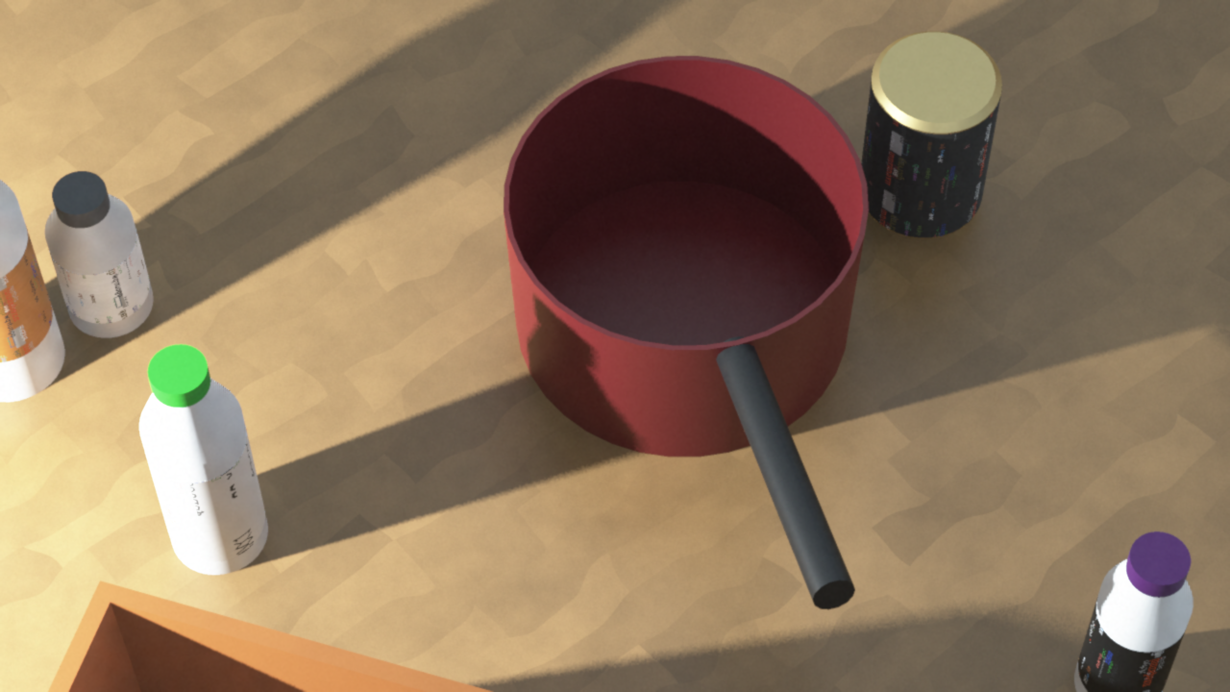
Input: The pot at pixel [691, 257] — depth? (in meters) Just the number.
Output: 1.60
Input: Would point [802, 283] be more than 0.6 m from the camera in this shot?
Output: yes
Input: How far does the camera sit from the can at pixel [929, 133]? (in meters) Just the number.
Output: 1.52
